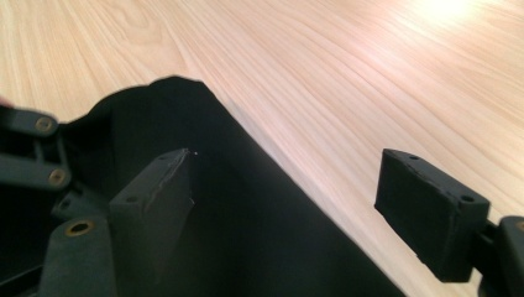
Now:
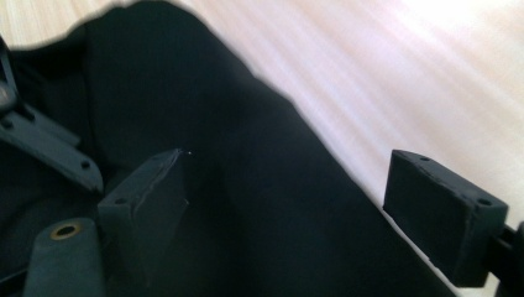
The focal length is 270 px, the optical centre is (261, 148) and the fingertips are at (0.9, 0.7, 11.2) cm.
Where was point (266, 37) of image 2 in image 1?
[264, 98]
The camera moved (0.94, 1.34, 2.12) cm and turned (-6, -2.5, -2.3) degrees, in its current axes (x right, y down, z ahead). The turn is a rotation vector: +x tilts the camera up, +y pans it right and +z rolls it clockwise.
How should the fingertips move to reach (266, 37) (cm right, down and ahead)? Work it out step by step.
Same point in image 1: (264, 98)
Lens distortion: small
Corrected for the turn = (264, 98) rotated by (6, 2.5, 2.3) degrees = (279, 68)
Shift in y = 68 - 37 = 31 px
Pixels from centre = 68 - 148 = -80 px
Depth = (focal length · move down - pixels from centre · move ahead) / shift = (270 · 1.34 - (-80) · 2.12) / 31 = (361.8 - (-169.6)) / 31 = 531.4 / 31 = 17.1 cm
Right of the camera = (x - centre x) · depth / focal length = (266 - 261) · 17.1 / 270 = 0.3 cm
Down from the camera = (y - centre y) · depth / focal length = (37 - 148) · 17.1 / 270 = -7.0 cm
From the fingertips = (right, down, depth) - fingertips = (0.3, -7.0, 17.1) - (0.9, 0.7, 11.2) = (-0.6, -7.7, 5.9) cm
If I closed now, would that point be between the fingertips? no
